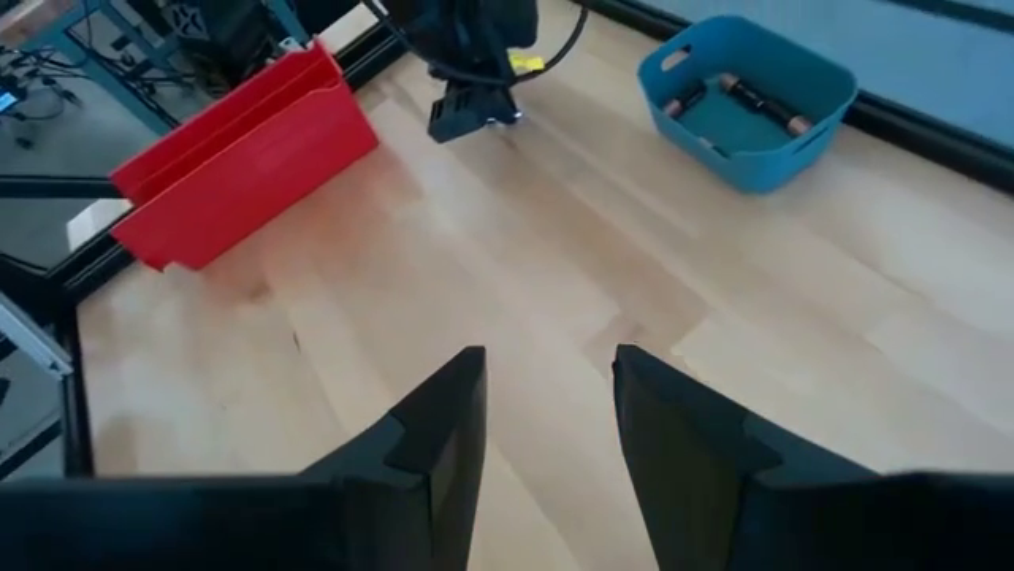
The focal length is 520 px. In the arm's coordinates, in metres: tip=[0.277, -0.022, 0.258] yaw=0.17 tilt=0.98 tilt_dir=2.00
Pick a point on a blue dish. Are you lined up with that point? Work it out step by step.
Blue dish: at (745, 97)
Going straight down, the gripper lands at: (681, 533)
Gap right in the image ≈ 0.116 m
Gap up in the image ≈ 0.338 m
Image right, in the arm's axes = (cos(yaw), sin(yaw)) = (cos(0.17), sin(0.17)) = (0.986, 0.169)
Image up, in the arm's axes = (-sin(yaw), cos(yaw)) = (-0.169, 0.986)
Move = gap right × image right + gap up × image up = 0.116 × (0.986, 0.169) + 0.338 × (-0.169, 0.986) = (0.057, 0.353) m
Target = tip + move = (0.277, -0.022) + (0.057, 0.353) = (0.334, 0.331) m
Length of the move = √(0.057² + 0.353²) = 0.358 m
Lined up (within 0.02 m)? 0.358 ≥ 0.02, so no
